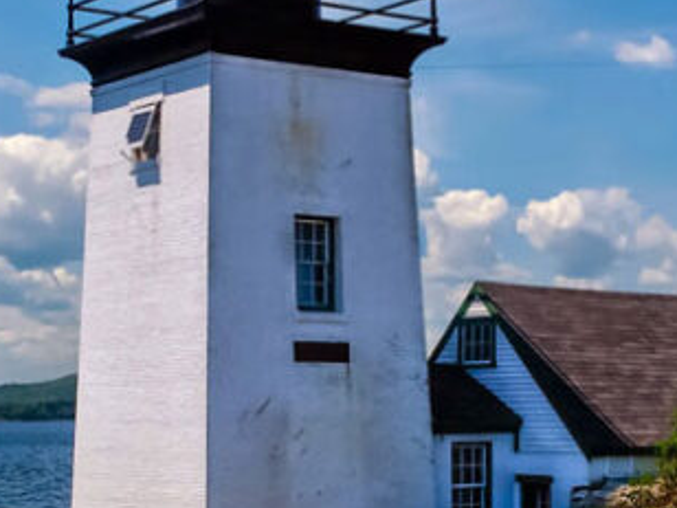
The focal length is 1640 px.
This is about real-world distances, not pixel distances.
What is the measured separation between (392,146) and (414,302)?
1.98 meters

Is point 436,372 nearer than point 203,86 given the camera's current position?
No

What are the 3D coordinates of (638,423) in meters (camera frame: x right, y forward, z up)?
(3.91, 21.22, -2.21)

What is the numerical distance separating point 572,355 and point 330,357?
4043 millimetres

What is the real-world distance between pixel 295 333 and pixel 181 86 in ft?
10.6

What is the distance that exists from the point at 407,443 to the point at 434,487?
724 millimetres

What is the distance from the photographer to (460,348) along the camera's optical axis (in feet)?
76.0

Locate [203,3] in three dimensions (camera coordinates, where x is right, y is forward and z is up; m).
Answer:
(-1.55, 19.12, 2.89)

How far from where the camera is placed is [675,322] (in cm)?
2481

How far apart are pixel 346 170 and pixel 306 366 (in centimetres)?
246

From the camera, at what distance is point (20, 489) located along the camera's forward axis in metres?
63.4

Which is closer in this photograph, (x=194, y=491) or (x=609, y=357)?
(x=194, y=491)

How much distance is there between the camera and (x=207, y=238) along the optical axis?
62.5ft

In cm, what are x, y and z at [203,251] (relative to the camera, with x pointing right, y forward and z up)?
(-154, 1908, 3)

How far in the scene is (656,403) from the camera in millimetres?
21939

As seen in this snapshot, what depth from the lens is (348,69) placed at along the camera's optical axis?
20.3m

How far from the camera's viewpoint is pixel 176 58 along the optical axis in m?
19.8

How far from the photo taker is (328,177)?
65.8 ft

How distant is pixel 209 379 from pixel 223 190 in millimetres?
2183

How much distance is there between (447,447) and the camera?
2100 centimetres

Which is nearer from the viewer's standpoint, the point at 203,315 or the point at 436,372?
the point at 203,315
